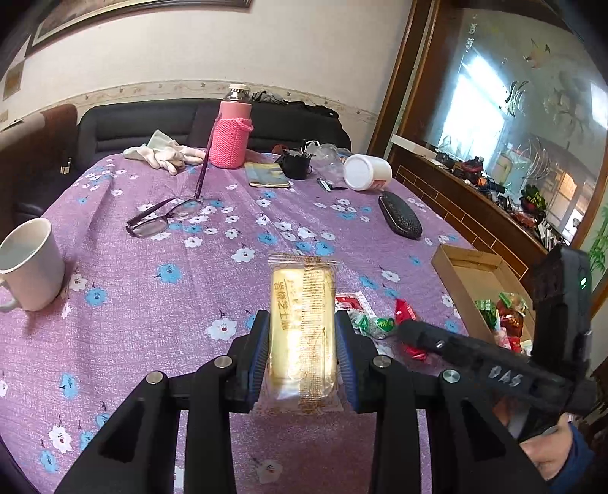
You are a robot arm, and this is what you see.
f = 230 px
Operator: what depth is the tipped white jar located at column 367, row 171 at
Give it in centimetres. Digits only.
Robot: 48.8
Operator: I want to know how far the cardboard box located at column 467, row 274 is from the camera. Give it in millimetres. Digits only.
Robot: 353
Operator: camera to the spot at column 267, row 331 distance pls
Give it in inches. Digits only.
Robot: 4.3
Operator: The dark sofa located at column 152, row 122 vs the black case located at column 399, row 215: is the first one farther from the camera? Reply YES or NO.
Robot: YES.
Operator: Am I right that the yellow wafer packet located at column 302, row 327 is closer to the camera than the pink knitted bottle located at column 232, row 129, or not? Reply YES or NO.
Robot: YES.
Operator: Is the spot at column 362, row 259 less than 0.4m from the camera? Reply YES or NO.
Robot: YES.
